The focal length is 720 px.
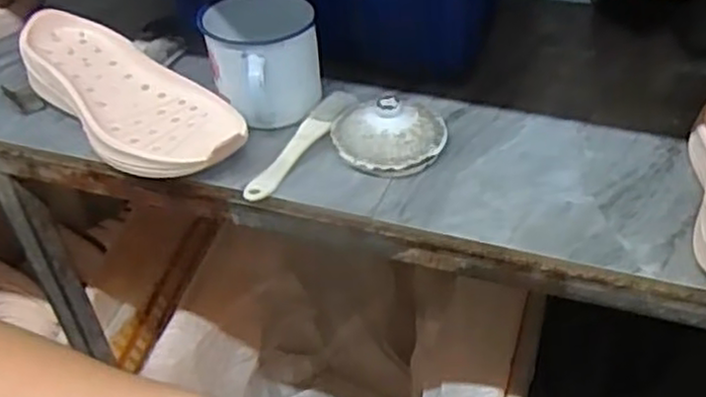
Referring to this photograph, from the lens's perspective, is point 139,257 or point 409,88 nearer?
point 409,88

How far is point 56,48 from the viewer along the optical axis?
76.3cm

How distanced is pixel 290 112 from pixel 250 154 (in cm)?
5.7

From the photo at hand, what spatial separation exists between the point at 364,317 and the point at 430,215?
81.3 centimetres

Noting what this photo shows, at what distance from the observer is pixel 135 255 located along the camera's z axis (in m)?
1.539

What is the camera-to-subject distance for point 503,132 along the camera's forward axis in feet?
2.234

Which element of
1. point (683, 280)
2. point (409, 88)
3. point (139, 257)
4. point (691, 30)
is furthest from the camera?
point (139, 257)

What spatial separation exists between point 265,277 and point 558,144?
2.172 feet

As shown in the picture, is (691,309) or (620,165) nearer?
(691,309)

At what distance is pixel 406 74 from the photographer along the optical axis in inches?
29.31

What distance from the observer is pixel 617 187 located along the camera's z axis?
605 millimetres

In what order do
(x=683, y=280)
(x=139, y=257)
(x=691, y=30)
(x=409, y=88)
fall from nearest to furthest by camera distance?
(x=683, y=280), (x=409, y=88), (x=691, y=30), (x=139, y=257)

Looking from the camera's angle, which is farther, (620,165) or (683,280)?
(620,165)

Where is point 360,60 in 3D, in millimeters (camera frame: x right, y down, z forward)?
(11, -144, 754)

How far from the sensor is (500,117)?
70.1 centimetres

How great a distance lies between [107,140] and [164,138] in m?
0.048

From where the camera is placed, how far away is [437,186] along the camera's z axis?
0.630 metres

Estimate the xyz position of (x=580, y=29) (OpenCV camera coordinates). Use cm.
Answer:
(28.0, -20.8, 86.1)

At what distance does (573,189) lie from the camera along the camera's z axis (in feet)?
1.990

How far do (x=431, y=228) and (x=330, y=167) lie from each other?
116mm

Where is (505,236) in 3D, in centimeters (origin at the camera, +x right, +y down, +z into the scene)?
(12.3, 3.0, 56.8)

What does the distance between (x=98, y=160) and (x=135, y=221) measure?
883 millimetres

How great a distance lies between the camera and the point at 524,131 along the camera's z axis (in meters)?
0.679
